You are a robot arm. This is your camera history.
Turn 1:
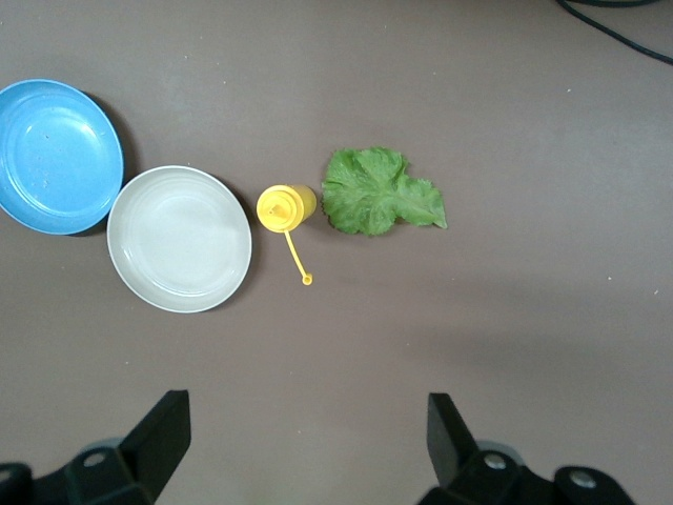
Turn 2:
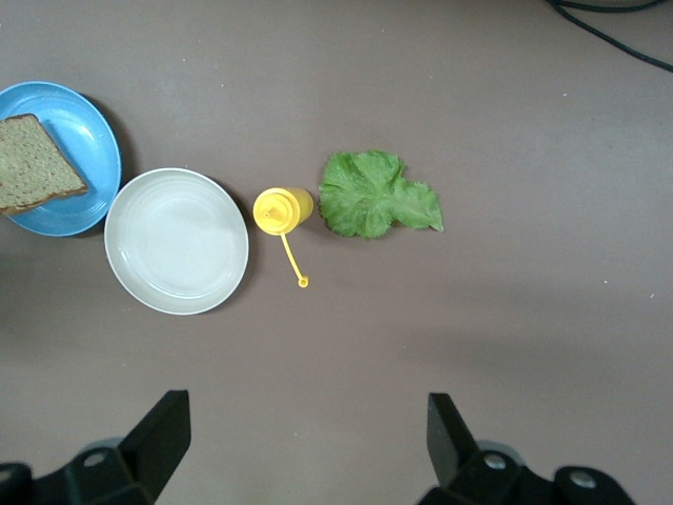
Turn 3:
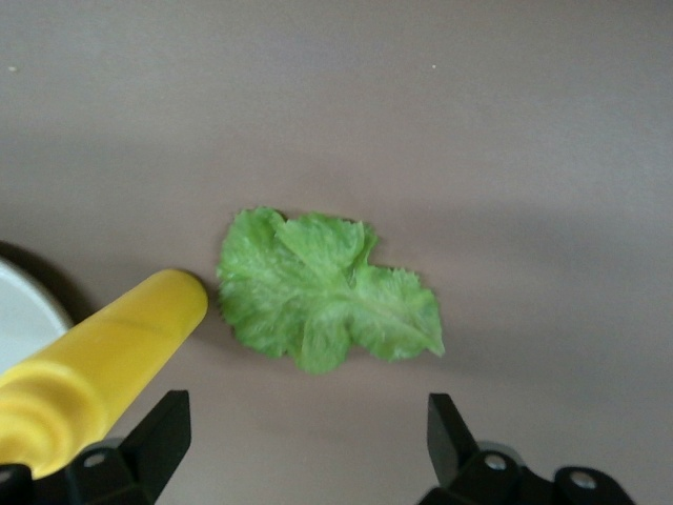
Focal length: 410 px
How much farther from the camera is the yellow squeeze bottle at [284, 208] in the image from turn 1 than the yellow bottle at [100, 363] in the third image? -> 21.6 cm.
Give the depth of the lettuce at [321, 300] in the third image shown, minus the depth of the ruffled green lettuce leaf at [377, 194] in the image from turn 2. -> -24.2 cm.
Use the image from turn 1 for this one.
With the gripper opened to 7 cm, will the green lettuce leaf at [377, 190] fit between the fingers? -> No.
